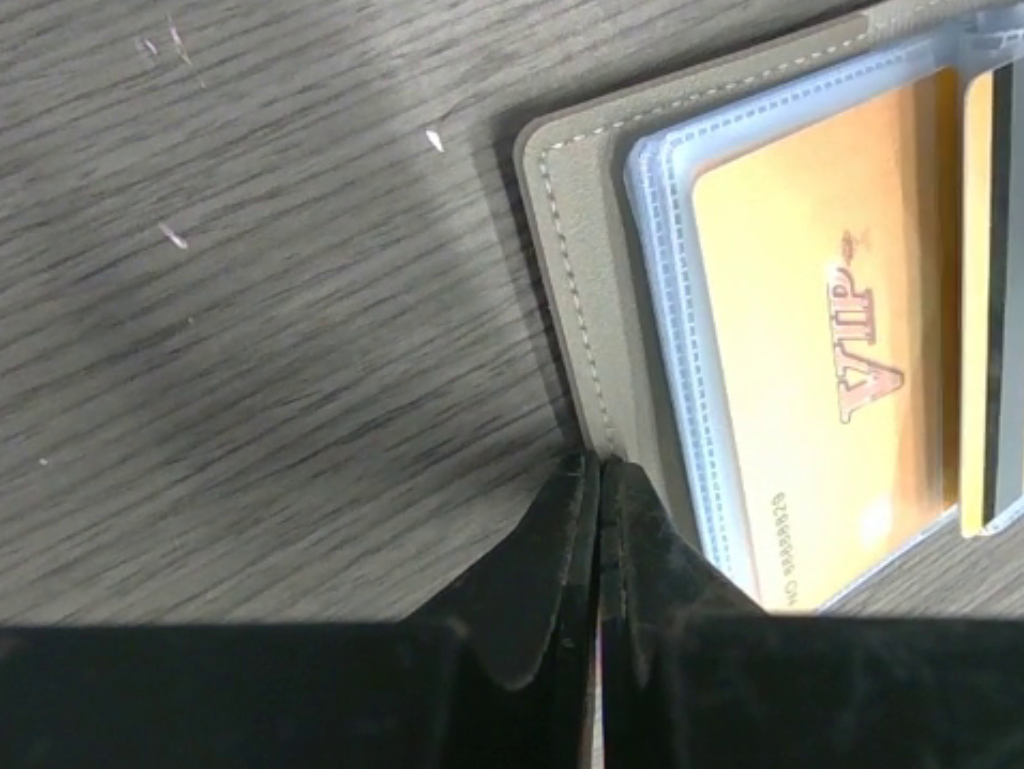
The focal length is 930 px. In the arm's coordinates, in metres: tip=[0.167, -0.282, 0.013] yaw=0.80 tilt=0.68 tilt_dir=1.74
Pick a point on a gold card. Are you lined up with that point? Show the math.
Gold card: pixel (827, 208)
Spot straight below the gripper: (583, 474)
Error right in the image ≈ 0.037 m
Error up in the image ≈ 0.042 m
Image right, in the arm's axes = (cos(yaw), sin(yaw)) = (cos(0.80), sin(0.80)) = (0.697, 0.717)
Image up, in the arm's axes = (-sin(yaw), cos(yaw)) = (-0.717, 0.697)
Move = error right × image right + error up × image up = 0.037 × (0.697, 0.717) + 0.042 × (-0.717, 0.697) = (-0.004, 0.056) m
New position = tip + move = (0.167, -0.282) + (-0.004, 0.056) = (0.163, -0.226) m
Distance to move = √((-0.004)² + 0.056²) = 0.056 m
Lined up (within 0.02 m)? 0.056 ≥ 0.02, so no
